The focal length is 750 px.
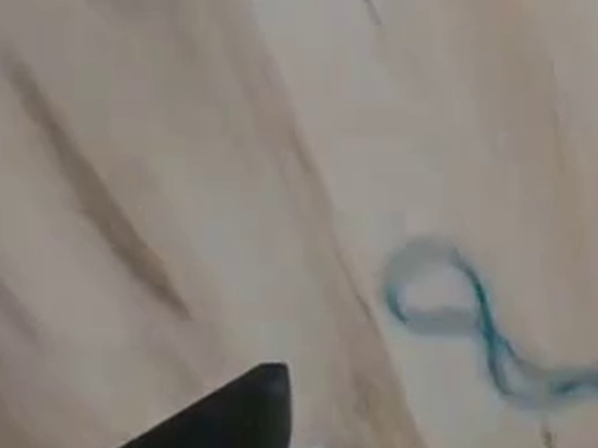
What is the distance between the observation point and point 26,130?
0.233 metres

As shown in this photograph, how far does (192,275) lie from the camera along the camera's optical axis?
25.2 cm

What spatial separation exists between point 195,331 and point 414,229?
0.082m

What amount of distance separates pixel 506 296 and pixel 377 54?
0.102m

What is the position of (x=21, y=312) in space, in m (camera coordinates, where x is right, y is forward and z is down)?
(-0.085, 0.247, 0.028)

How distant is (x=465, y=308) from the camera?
0.890 ft

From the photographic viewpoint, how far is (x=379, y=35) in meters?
0.240

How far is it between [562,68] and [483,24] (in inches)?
1.31

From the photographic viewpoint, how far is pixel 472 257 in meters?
0.266

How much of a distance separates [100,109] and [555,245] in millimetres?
163

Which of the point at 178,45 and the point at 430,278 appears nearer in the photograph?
the point at 178,45

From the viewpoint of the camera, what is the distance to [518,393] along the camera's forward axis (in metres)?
0.285

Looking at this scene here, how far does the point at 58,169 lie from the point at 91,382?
71 millimetres

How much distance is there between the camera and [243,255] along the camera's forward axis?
0.252 meters

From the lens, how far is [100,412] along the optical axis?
0.852ft

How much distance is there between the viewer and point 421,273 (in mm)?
264

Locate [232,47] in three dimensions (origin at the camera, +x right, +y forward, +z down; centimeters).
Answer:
(-1.9, 23.5, -5.3)

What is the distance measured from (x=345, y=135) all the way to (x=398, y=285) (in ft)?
0.188

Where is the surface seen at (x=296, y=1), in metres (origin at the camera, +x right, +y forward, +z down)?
(0.000, 0.234, -0.068)

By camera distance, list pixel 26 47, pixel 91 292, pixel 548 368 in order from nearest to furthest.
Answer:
pixel 26 47 → pixel 91 292 → pixel 548 368

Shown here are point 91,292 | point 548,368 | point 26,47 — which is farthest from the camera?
point 548,368

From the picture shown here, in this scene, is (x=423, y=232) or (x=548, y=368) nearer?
(x=423, y=232)

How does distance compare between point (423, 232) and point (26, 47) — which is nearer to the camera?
point (26, 47)
